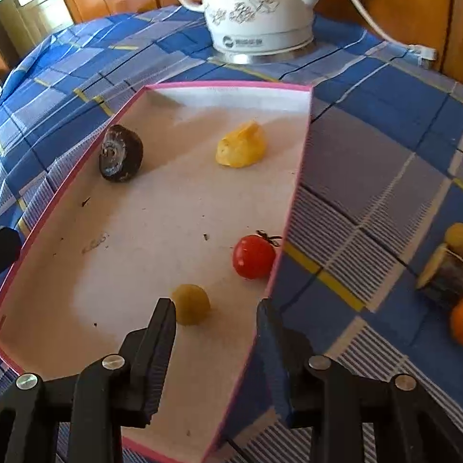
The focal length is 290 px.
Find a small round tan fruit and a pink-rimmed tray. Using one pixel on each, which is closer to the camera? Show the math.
Small round tan fruit: at (191, 300), depth ≈ 16.5 cm
Pink-rimmed tray: at (108, 248), depth ≈ 21.8 cm
Comparison: 16.5 < 21.8
Closer: small round tan fruit
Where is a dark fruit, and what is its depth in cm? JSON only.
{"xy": [119, 153], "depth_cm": 23.7}
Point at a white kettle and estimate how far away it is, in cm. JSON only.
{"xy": [258, 2], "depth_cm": 27.2}
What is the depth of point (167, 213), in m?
0.225
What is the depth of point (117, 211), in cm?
23.8
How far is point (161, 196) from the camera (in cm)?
23.6
